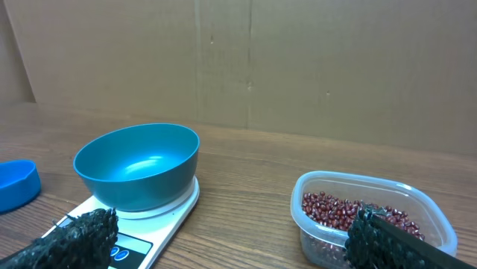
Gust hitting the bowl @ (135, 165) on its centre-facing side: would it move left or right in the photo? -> Left
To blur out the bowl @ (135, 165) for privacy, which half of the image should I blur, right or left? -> Left
